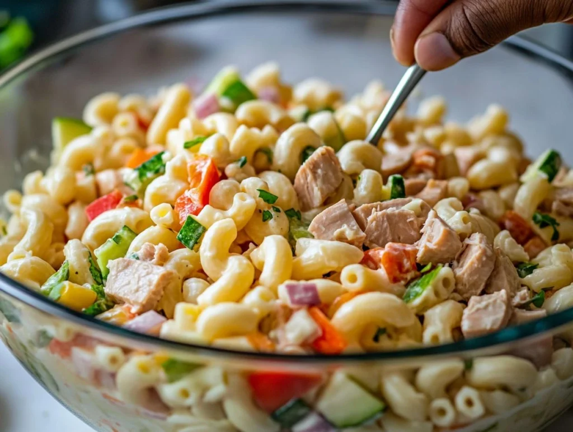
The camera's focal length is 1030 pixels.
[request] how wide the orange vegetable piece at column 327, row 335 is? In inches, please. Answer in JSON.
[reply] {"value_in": 0.4}
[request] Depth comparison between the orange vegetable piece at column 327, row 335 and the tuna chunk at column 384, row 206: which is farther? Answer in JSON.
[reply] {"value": "tuna chunk"}
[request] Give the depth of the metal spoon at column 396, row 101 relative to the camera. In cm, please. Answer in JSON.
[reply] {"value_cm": 44.5}
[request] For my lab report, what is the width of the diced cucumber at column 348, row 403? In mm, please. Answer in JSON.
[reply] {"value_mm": 15}
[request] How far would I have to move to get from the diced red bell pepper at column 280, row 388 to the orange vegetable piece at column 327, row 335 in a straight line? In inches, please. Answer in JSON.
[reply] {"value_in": 1.3}
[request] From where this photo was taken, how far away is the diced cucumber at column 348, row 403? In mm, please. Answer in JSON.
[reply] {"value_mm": 323}
